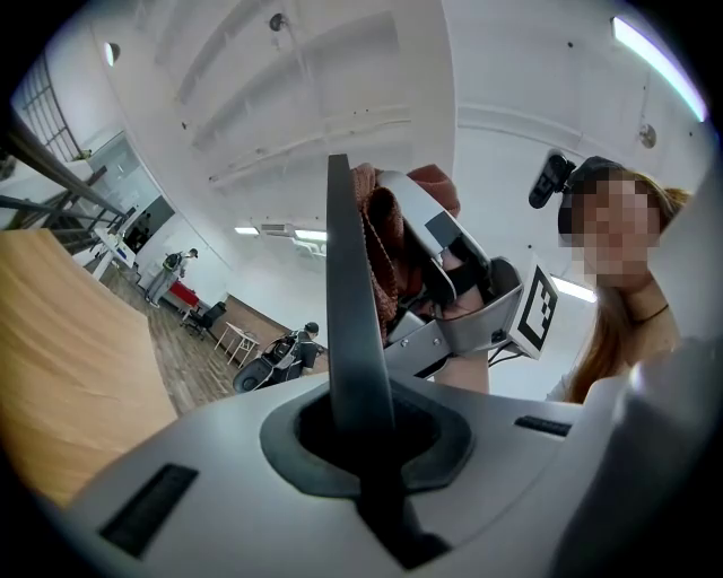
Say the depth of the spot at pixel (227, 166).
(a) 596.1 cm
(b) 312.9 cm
b

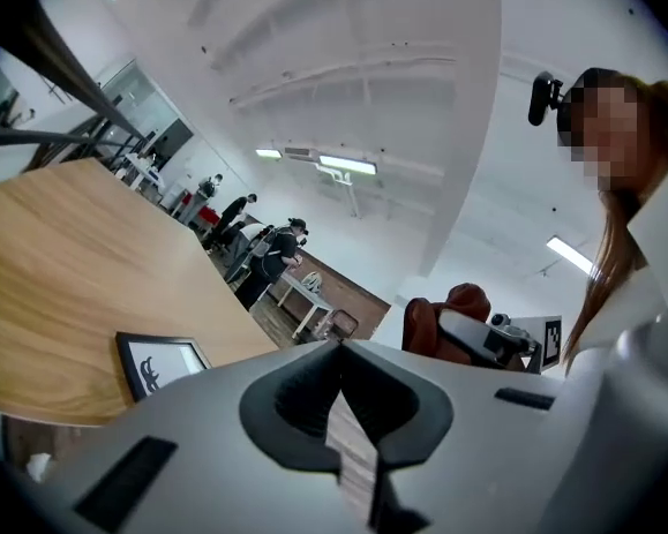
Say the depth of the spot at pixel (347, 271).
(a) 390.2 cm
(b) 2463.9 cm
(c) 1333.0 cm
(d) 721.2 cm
a

